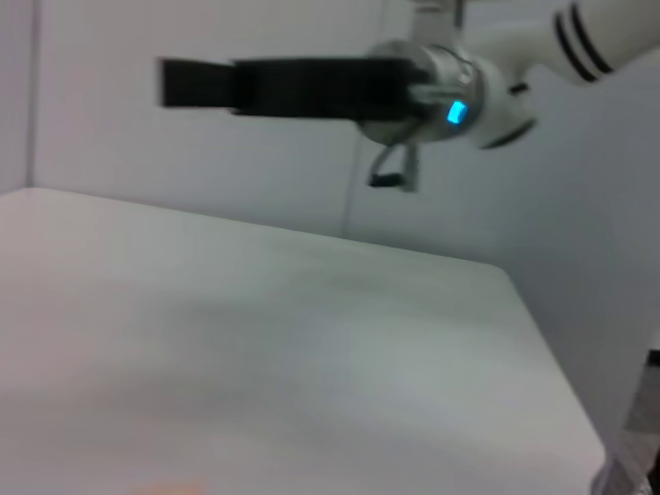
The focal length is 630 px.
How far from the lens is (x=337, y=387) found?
41.2 cm

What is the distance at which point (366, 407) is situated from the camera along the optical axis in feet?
1.285

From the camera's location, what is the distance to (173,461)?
31.4 cm

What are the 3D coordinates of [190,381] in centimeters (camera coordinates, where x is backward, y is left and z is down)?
(-39.2, 8.3, 8.0)

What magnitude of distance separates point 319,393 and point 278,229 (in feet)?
1.297

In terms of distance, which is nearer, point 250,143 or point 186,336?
point 186,336

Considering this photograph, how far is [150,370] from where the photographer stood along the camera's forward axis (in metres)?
0.397

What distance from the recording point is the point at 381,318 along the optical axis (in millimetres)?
542

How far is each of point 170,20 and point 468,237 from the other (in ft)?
1.442

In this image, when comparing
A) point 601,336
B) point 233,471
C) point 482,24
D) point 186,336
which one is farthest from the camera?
point 601,336

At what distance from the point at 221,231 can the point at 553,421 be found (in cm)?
43.0

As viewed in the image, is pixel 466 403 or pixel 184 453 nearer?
pixel 184 453

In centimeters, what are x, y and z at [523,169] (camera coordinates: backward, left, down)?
(-76.4, -24.1, -10.0)

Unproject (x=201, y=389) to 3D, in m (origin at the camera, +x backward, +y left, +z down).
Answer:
(-0.384, 0.074, 0.084)

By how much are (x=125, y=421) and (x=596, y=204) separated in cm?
63.6

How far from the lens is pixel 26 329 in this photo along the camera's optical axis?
0.426 metres

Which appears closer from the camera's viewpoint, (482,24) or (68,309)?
(68,309)

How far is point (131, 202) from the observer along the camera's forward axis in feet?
2.572

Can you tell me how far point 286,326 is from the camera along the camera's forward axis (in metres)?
0.494

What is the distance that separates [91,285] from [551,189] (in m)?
0.542

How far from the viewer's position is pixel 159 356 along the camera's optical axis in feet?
1.367

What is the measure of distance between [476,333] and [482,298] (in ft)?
0.322

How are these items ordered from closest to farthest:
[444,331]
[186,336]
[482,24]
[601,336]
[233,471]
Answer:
[233,471] → [186,336] → [444,331] → [482,24] → [601,336]
